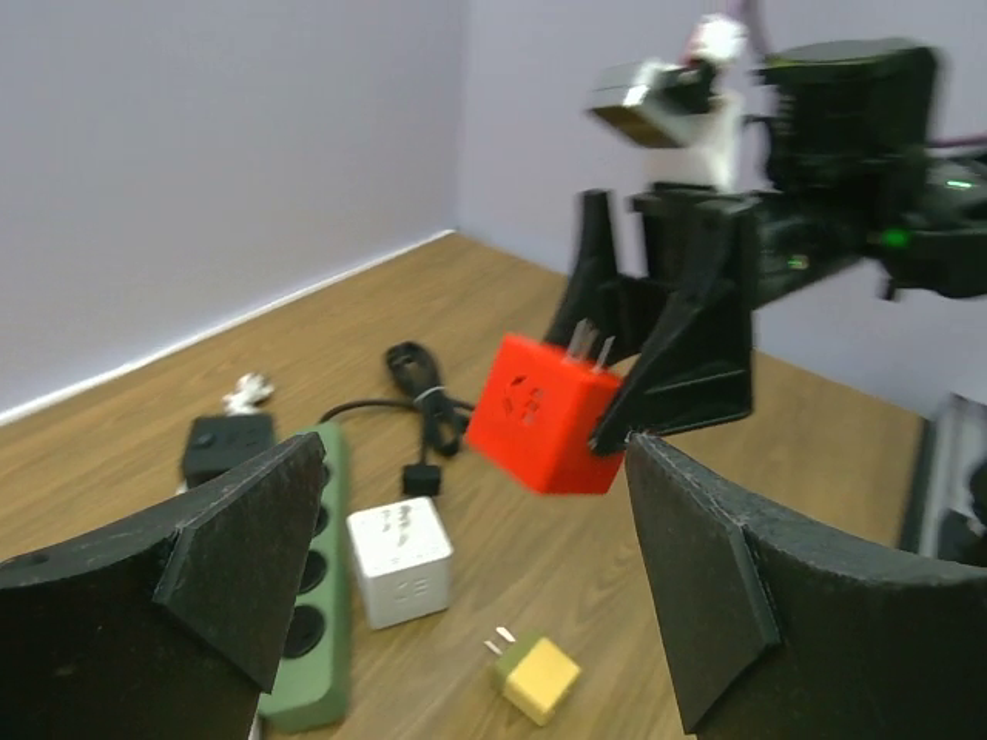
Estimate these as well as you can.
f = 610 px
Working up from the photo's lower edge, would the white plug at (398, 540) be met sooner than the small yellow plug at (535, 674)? No
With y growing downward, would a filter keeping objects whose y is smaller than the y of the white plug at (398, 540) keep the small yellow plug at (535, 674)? No
